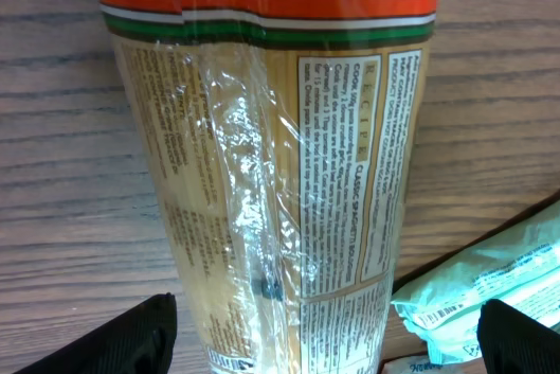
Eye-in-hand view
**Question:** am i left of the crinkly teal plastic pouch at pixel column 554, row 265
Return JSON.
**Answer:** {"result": true}

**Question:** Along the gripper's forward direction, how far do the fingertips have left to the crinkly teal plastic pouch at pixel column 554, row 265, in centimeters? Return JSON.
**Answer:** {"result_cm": 6.6}

